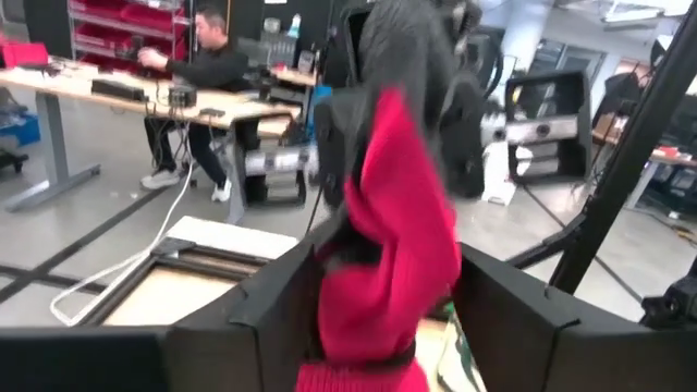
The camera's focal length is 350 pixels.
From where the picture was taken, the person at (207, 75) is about 2.25m away.
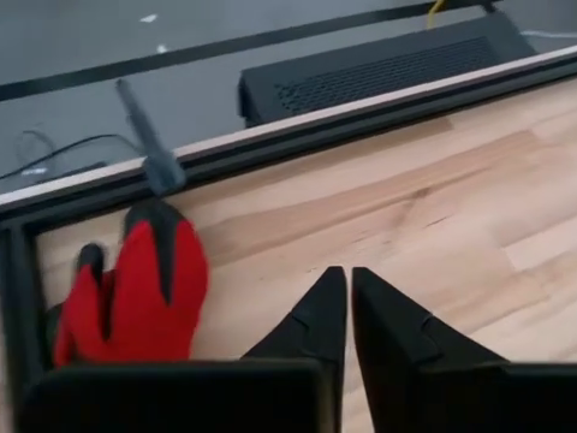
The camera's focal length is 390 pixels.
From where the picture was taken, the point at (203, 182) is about 0.31m away.
